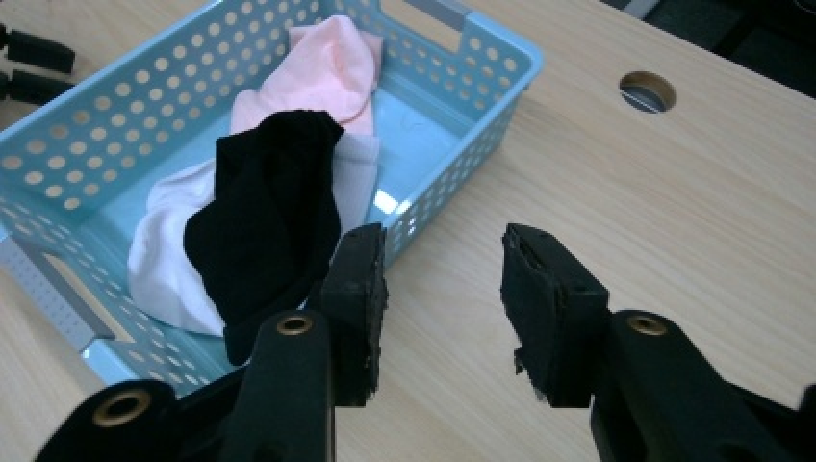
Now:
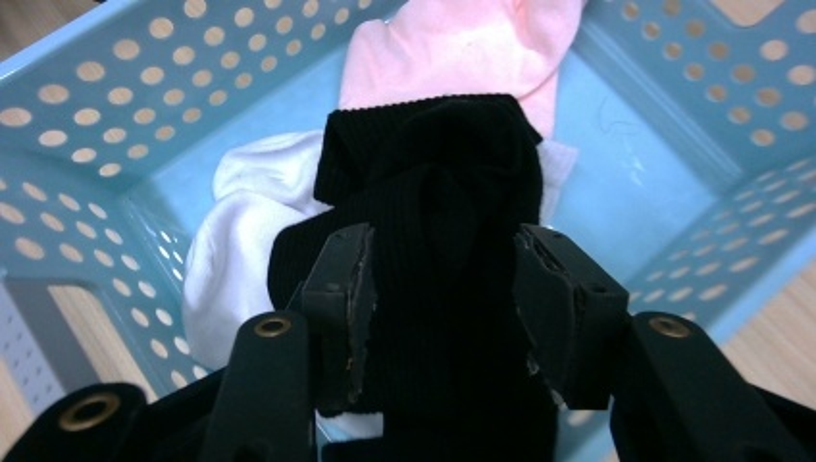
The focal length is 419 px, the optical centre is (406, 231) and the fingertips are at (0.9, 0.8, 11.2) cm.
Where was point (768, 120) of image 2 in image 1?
[491, 101]
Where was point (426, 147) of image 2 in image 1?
[268, 141]
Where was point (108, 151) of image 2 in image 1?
[71, 188]
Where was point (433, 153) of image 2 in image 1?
[273, 143]
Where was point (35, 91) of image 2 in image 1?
[24, 144]
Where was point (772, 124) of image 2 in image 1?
[493, 102]
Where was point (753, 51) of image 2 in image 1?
[464, 65]
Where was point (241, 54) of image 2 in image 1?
[158, 118]
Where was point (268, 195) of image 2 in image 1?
[184, 203]
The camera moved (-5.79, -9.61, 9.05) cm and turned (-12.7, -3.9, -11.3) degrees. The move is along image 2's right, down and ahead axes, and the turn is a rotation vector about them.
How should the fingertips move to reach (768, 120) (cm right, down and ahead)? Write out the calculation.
Same point in image 1: (491, 101)
Lens distortion: small
Corrected for the turn = (491, 101) rotated by (12.7, 3.9, 11.3) degrees = (568, 12)
Shift in x = 568 - 768 = -200 px
Pixels from centre = 568 - 406 = 162 px
Depth = (focal length × move right - pixels from centre × move ahead) / shift = (419 × (-5.79) - 162 × 9.05) / (-200) = (-2426.01 - 1466.1) / (-200) = -3892.11 / (-200) = 19.5 cm
Right of the camera ≈ 17.1 cm
Down from the camera ≈ -5.3 cm
Offset = (right, down, depth) - fingertips = (17.1, -5.3, 19.5) - (0.9, 0.8, 11.2) = (16.2, -6.1, 8.3) cm
Between the fingers? no
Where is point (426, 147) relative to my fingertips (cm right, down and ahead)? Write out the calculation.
Same point in image 1: (268, 141)
Lens distortion: small
Corrected for the turn = (268, 141) rotated by (12.7, 3.9, 11.3) degrees = (320, 16)
Shift in y = 16 - 147 = -131 px
Pixels from centre = 16 - 231 = -215 px
Depth = (focal length × move down - pixels from centre × move ahead) / shift = (419 × (-9.61) - (-215) × 9.05) / (-131) = (-4026.59 - (-1945.75)) / (-131) = -2080.84 / (-131) = 15.9 cm
Right of the camera = (x - centre x) × depth / focal length = (426 - 406) × 15.9 / 419 = 0.8 cm
Down from the camera = (y - centre y) × depth / focal length = (147 - 231) × 15.9 / 419 = -3.2 cm
Offset = (right, down, depth) - fingertips = (0.8, -3.2, 15.9) - (0.9, 0.8, 11.2) = (-0.1, -4.0, 4.7) cm
Between the fingers? no
